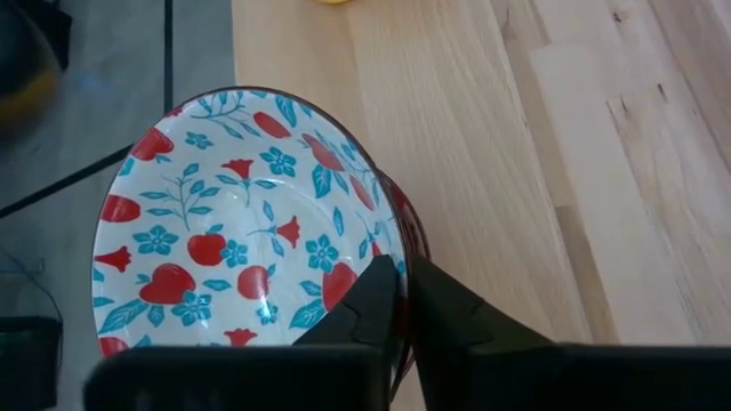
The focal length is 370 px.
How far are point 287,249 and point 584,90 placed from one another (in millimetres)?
302

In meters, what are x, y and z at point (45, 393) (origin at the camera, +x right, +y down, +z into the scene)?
(-1.815, 1.035, 2.060)

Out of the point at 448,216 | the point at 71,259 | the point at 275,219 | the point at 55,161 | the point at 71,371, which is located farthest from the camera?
the point at 55,161

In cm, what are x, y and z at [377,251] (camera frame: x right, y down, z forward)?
(0.3, 1.4, 12.0)

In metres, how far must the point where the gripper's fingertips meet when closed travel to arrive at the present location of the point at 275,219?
0.060

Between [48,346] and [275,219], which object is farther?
[48,346]

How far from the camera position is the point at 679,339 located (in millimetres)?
258

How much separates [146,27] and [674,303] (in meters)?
2.788

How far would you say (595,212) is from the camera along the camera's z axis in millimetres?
296

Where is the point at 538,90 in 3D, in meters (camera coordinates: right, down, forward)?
(0.155, -0.108, 0.334)

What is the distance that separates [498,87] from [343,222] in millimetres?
127

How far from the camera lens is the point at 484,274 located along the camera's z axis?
18.4cm

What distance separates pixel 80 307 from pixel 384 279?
257.1 centimetres

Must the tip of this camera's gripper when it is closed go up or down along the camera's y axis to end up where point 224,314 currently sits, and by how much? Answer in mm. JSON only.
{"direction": "down", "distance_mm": 24}

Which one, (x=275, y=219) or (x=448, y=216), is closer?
(x=275, y=219)

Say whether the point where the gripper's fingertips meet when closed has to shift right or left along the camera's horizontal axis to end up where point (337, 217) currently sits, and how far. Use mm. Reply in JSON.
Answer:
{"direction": "left", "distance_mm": 21}

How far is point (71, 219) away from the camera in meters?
2.221

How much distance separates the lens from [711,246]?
0.852 feet

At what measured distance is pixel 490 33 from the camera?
209 millimetres

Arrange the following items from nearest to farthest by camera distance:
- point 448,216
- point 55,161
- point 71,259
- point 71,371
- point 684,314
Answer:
point 448,216 < point 684,314 < point 71,371 < point 71,259 < point 55,161

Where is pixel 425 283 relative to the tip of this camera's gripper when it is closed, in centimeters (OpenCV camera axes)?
(0.3, -0.2, -2.5)

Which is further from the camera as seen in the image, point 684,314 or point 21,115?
point 21,115

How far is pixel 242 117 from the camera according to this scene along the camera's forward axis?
12.7 cm

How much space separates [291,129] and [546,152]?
0.269 meters

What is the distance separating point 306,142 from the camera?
0.408 ft

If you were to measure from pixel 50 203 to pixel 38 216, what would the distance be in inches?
5.88

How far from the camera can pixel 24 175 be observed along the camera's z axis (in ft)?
8.419
